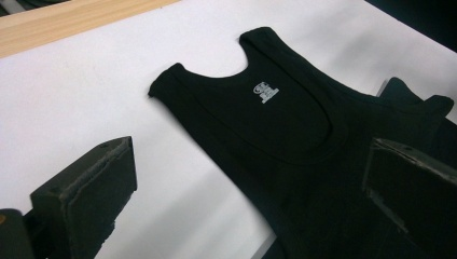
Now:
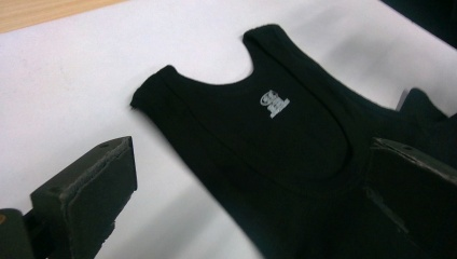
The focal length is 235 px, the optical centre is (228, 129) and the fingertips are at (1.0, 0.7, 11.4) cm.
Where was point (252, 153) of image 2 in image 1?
[246, 131]
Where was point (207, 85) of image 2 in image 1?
[209, 78]
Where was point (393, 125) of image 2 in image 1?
[371, 108]
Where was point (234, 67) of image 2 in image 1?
[232, 63]
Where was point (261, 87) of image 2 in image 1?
[254, 79]
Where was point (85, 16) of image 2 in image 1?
[110, 26]
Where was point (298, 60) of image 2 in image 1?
[286, 57]
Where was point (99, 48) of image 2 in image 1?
[122, 50]
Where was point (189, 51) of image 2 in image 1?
[194, 51]
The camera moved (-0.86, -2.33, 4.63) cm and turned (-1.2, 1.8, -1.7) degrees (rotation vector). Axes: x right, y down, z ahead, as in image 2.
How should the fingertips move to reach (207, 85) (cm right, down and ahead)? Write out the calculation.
In image 1: (209, 78)
Lens distortion: small
With the camera's turn undone = (209, 78) rotated by (1.2, -1.8, 1.7) degrees = (203, 72)
Disparity in y = 72 - 85 = -13 px
Pixels from centre = 72 - 129 = -57 px
Depth = (focal length * move down - pixels from centre * move ahead) / disparity = (235 * (-2.33) - (-57) * 4.63) / (-13) = (-547.55 - (-263.91)) / (-13) = -283.64 / (-13) = 21.8 cm
Right of the camera = (x - centre x) * depth / focal length = (207 - 228) * 21.8 / 235 = -1.9 cm
Down from the camera = (y - centre y) * depth / focal length = (85 - 129) * 21.8 / 235 = -4.1 cm
Offset = (right, down, depth) - fingertips = (-1.9, -4.1, 21.8) - (1.0, 0.7, 11.4) = (-2.9, -4.8, 10.4) cm
Between the fingers? no
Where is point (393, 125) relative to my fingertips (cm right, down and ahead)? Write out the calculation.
In image 1: (371, 108)
Lens distortion: small
With the camera's turn undone = (371, 108) rotated by (1.2, -1.8, 1.7) degrees = (362, 108)
Disparity in x = 362 - 393 = -31 px
Pixels from centre = 362 - 228 = 134 px
Depth = (focal length * move right - pixels from centre * move ahead) / disparity = (235 * (-0.86) - 134 * 4.63) / (-31) = (-202.1 - 620.42) / (-31) = -822.52 / (-31) = 26.5 cm
Right of the camera ≈ 18.9 cm
Down from the camera ≈ -0.5 cm
Offset = (right, down, depth) - fingertips = (18.9, -0.5, 26.5) - (1.0, 0.7, 11.4) = (17.9, -1.2, 15.1) cm
Between the fingers? no
